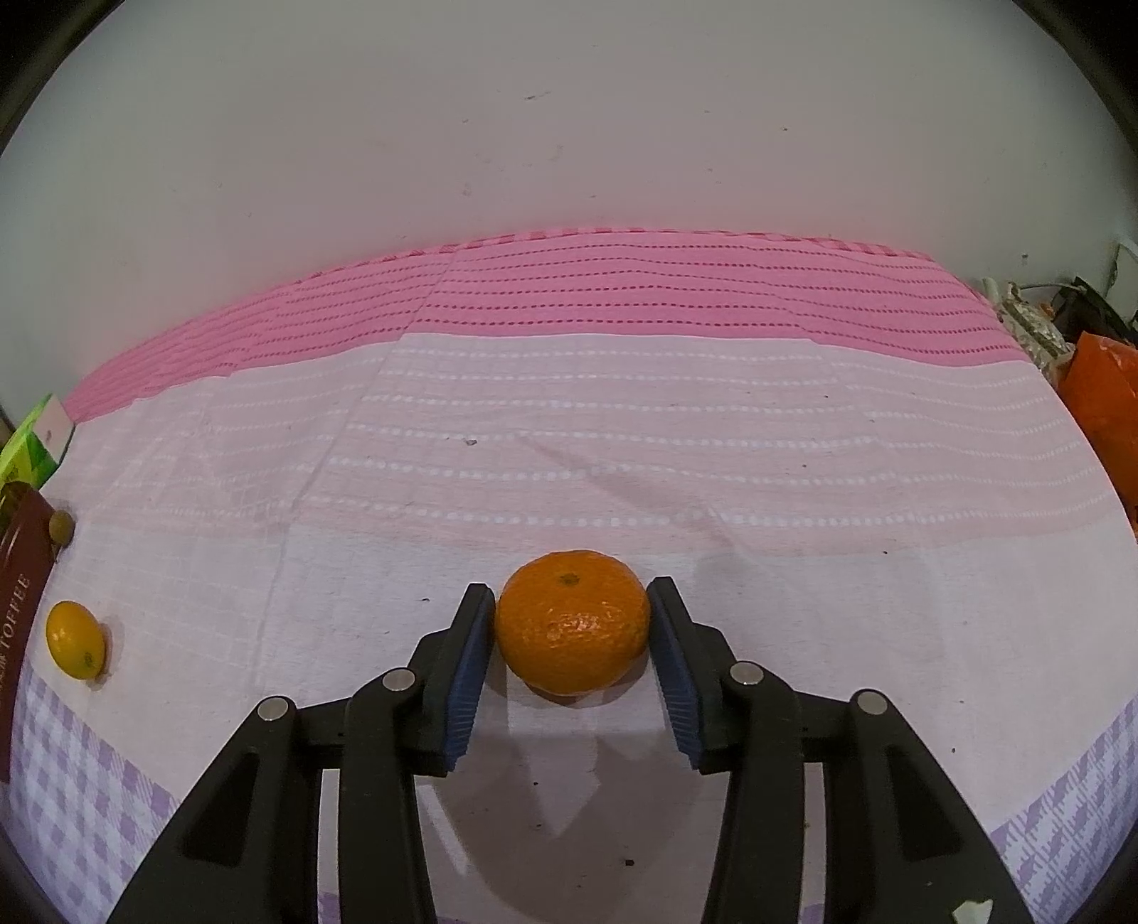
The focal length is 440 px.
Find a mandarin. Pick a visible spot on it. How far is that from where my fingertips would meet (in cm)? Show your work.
Where the fingertips would meet: at (574, 600), depth ≈ 12.9 cm
Mandarin: at (573, 633), depth ≈ 9.4 cm
Forward = object depth - fingertip depth = 9.4 - 12.9 = -3.5 cm
Right of the fingertips ≈ 0.0 cm
Down from the fingertips ≈ -0.2 cm
Total distance = √(forward² + right² + down²) = √((-3.5)² + 0.0² + (-0.2)²) = 3.5 cm
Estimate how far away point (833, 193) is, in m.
0.250
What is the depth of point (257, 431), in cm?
18.4
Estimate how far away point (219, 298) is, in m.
0.313
